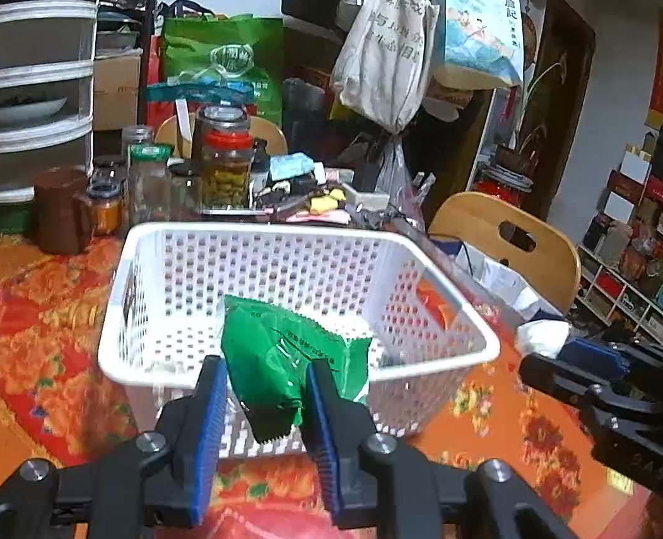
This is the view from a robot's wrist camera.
[INFO] the green soft packet depth from viewpoint: 13 centimetres
[INFO] brown pot visible: YES
[INFO] the spot at (429, 398) distance from lens: 31 centimetres
